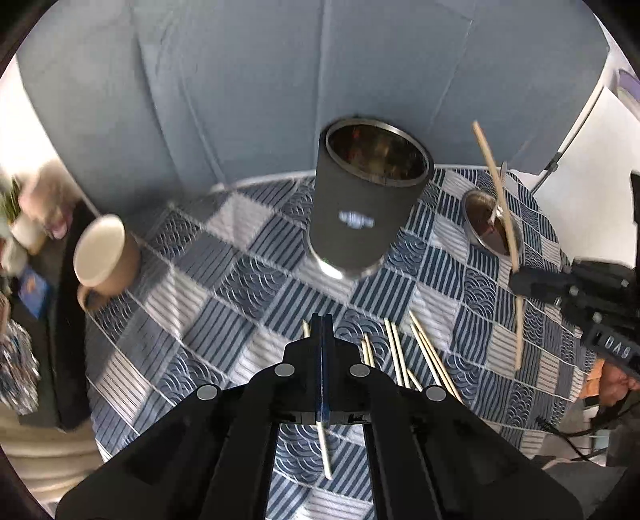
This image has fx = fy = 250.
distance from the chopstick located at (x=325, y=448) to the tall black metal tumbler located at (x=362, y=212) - 26.2 cm
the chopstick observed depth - 22.2 cm
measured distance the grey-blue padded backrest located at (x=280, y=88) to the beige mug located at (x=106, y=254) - 31.3 cm
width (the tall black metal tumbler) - 9.9 cm
